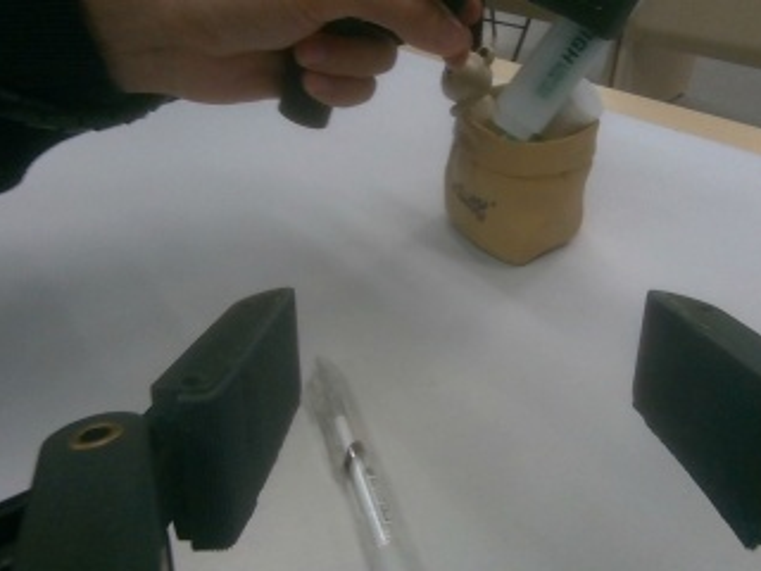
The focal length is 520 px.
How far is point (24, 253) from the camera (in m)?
0.327
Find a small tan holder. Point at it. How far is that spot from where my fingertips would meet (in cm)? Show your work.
Where the fingertips would meet: at (461, 316), depth ~ 11.2 cm
Small tan holder: at (514, 179), depth ~ 26.1 cm
Ahead = object depth - fingertip depth = 26.1 - 11.2 = 14.9 cm
Right of the fingertips ~ 3.9 cm
Down from the fingertips ~ -6.0 cm
Total distance = sqrt(ahead**2 + right**2 + down**2) = sqrt(14.9**2 + 3.9**2 + (-6.0)**2) = 16.5 cm
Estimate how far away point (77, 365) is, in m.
0.254
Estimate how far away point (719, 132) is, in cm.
45.2
